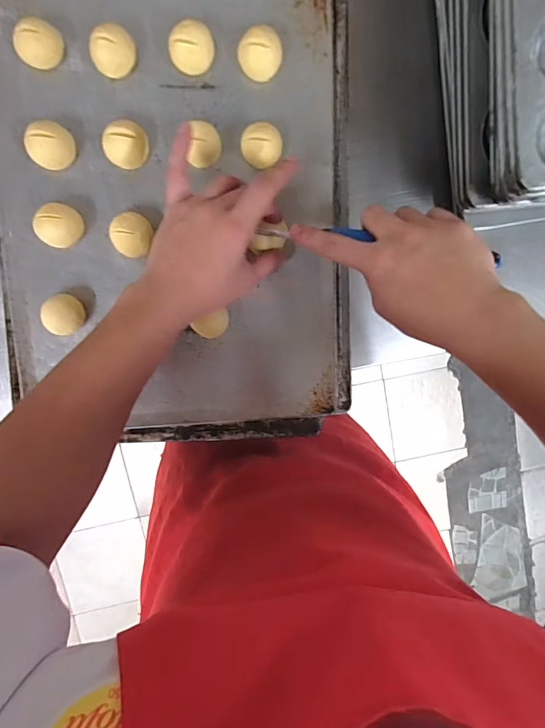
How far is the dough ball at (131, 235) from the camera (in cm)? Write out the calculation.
Endpoints: (131, 211), (131, 258)
True size ≈ 4.7 cm
Size in the image = 258 - 211 = 47 px
Focal length ≈ 410 px
Distance = focal length × true size / size in the image = 410 × 4.7 / 47 = 41.0 cm
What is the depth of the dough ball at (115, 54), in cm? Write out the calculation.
Endpoints: (112, 23), (112, 79)
True size ≈ 5.2 cm
Size in the image = 79 - 23 = 56 px
Distance = focal length × true size / size in the image = 410 × 5.2 / 56 = 38.1 cm
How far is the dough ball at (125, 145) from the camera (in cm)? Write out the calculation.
Endpoints: (125, 120), (125, 170)
True size ≈ 4.8 cm
Size in the image = 170 - 120 = 50 px
Distance = focal length × true size / size in the image = 410 × 4.8 / 50 = 39.4 cm
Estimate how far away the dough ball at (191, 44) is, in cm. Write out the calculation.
Endpoints: (191, 19), (191, 76)
True size ≈ 5.4 cm
Size in the image = 76 - 19 = 57 px
Distance = focal length × true size / size in the image = 410 × 5.4 / 57 = 38.8 cm
